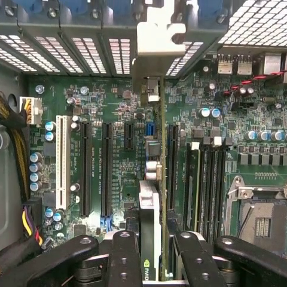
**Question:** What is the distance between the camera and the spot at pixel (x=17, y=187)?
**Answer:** It's about 21.3 centimetres away.

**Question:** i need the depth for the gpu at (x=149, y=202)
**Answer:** Close to 13.8 centimetres.

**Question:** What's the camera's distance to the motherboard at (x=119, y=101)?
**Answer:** Roughly 22.3 centimetres.

